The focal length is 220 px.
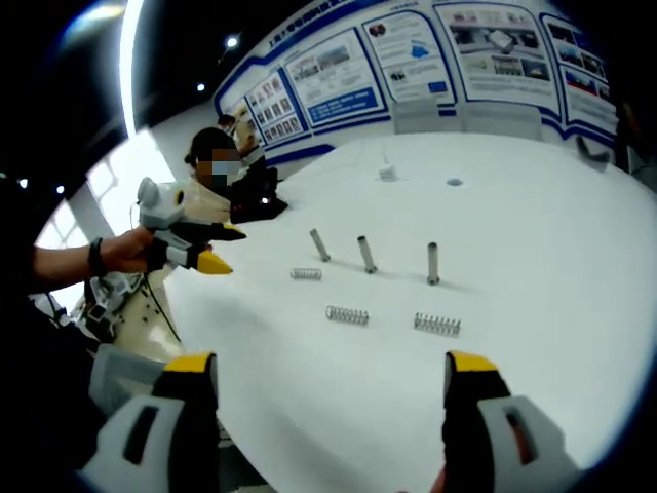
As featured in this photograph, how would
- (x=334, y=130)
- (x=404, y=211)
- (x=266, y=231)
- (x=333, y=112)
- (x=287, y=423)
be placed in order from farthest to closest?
(x=334, y=130) > (x=333, y=112) > (x=266, y=231) > (x=404, y=211) > (x=287, y=423)

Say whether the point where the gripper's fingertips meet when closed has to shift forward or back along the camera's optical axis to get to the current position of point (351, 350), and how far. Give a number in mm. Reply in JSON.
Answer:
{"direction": "forward", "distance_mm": 93}

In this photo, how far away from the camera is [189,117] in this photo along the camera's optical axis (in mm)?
3012

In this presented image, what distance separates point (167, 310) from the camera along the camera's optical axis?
1.816 meters

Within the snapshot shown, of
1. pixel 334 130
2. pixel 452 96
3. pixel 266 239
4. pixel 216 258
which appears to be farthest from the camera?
pixel 334 130

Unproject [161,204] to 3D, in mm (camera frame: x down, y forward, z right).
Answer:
(-68, 223, -234)

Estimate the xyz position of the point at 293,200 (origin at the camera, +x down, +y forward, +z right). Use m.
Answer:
(-0.164, 0.636, -0.118)

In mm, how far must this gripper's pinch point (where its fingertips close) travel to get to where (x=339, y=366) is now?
101

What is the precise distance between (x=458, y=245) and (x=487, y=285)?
0.267 feet

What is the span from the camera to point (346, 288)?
29.5 centimetres

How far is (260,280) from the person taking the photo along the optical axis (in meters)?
0.377

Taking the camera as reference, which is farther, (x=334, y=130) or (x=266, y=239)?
(x=334, y=130)

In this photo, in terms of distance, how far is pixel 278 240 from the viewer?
0.469m

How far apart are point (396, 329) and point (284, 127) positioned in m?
3.361

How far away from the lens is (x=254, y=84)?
7.963 feet

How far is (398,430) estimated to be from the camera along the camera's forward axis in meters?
0.135

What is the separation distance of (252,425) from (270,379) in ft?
0.212

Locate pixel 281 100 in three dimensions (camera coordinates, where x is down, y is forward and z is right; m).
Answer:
(-2.195, 2.434, -0.712)

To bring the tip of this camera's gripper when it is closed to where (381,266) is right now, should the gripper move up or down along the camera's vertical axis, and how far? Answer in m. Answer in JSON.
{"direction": "up", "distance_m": 0.045}

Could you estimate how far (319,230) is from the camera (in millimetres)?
440

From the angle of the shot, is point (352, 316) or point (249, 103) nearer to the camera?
point (352, 316)

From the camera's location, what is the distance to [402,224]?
1.184 feet

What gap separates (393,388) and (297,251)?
0.987ft

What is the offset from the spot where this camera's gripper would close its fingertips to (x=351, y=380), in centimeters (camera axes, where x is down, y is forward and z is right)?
(6.5, 6.5, 1.6)

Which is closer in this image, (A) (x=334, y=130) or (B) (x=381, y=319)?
(B) (x=381, y=319)

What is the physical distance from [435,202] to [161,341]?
2.329 metres

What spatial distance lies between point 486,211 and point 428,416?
0.337 meters
